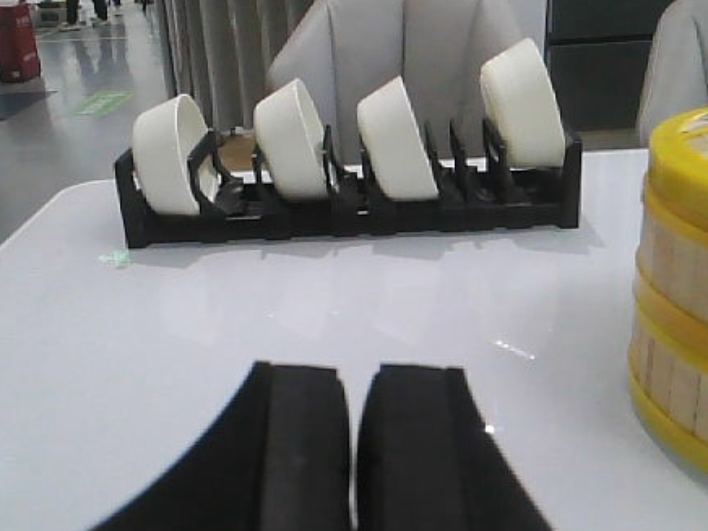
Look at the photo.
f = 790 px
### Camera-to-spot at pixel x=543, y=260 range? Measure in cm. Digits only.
64.3

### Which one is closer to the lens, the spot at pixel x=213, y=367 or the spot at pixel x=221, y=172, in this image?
spot at pixel x=213, y=367

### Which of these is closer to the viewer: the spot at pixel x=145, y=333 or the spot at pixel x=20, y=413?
spot at pixel x=20, y=413

